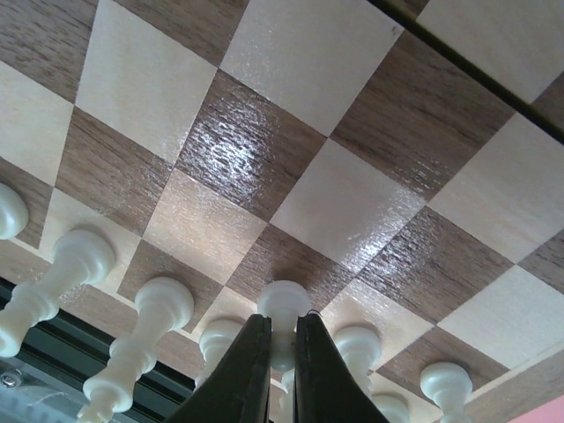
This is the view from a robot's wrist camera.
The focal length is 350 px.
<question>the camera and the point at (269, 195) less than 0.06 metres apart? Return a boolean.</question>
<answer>false</answer>
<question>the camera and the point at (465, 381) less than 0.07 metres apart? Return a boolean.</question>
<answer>false</answer>
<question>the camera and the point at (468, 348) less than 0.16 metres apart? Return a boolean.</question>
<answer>true</answer>
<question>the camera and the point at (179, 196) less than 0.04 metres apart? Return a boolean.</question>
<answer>false</answer>
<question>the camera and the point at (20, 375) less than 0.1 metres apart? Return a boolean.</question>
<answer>false</answer>
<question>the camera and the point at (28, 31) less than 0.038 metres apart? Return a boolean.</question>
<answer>false</answer>
